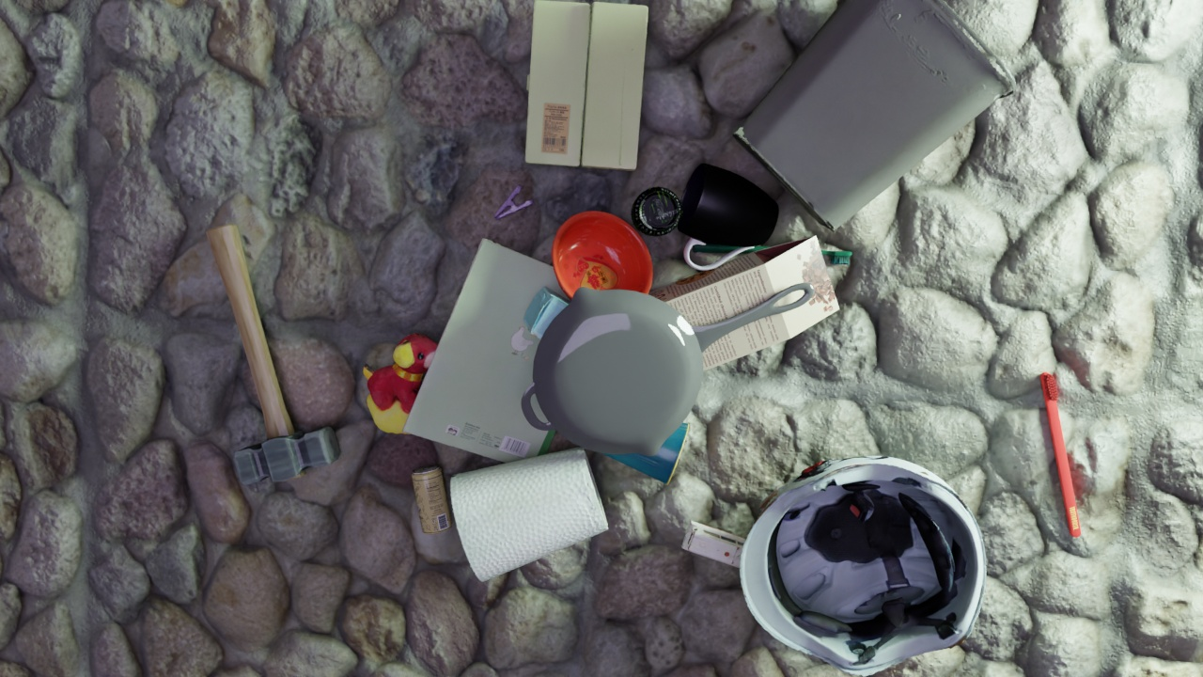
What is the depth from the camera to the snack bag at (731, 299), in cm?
101.3
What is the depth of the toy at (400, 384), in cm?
106.1
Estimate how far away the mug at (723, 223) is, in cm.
100.5
